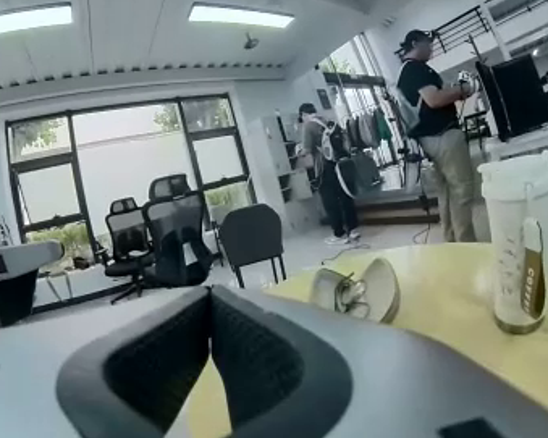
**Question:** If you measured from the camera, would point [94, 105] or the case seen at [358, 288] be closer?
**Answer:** The nearer to the camera, of point [94, 105] and the case seen at [358, 288], is the case seen at [358, 288].

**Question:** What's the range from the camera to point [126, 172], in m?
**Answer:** Along the camera's viewing axis, point [126, 172] is 2.896 m out.

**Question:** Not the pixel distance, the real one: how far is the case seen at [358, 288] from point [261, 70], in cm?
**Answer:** The estimated distance from point [261, 70] to the case seen at [358, 288] is 424.2 cm.

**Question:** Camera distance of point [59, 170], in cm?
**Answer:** The depth of point [59, 170] is 235.2 cm.

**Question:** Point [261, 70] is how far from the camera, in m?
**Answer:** The camera sees point [261, 70] at a depth of 3.723 m.

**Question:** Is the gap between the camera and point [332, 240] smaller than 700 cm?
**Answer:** yep

